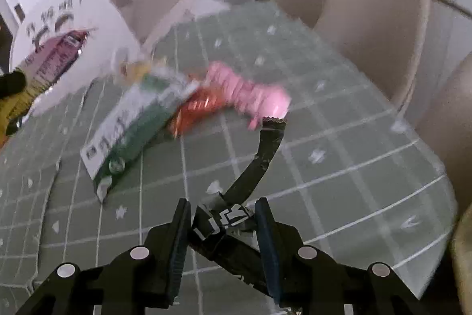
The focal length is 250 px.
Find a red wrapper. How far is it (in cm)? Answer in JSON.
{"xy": [209, 99], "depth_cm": 27.2}
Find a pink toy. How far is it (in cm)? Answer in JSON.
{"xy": [251, 98], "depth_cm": 24.8}
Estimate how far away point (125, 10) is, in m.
0.495
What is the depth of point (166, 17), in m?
0.586
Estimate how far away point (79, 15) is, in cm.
44.1
